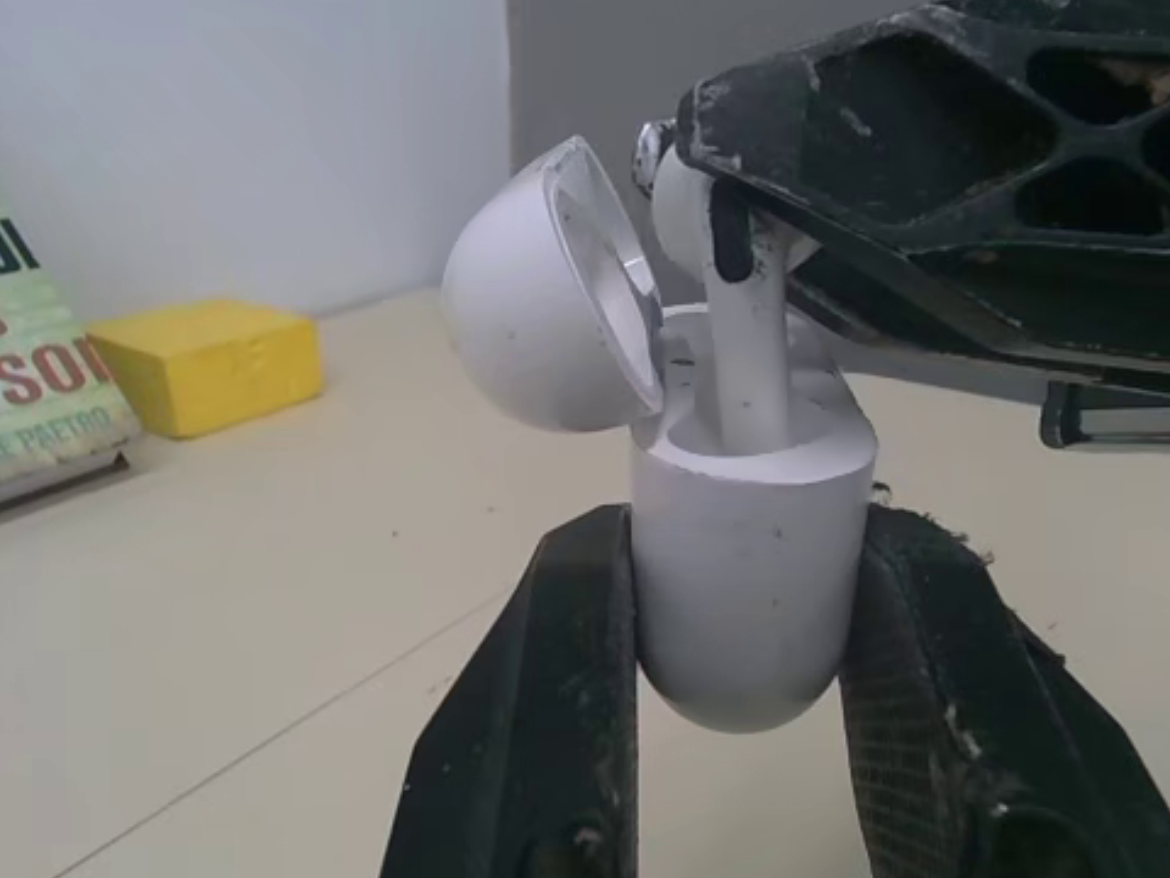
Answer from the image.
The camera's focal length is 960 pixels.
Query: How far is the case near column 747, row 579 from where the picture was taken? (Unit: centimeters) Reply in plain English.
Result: 7.7 cm or so.
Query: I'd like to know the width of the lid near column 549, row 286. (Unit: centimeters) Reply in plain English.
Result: Probably around 1.8 cm.
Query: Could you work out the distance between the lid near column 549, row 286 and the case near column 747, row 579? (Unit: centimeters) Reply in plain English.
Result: It's about 2.8 cm.
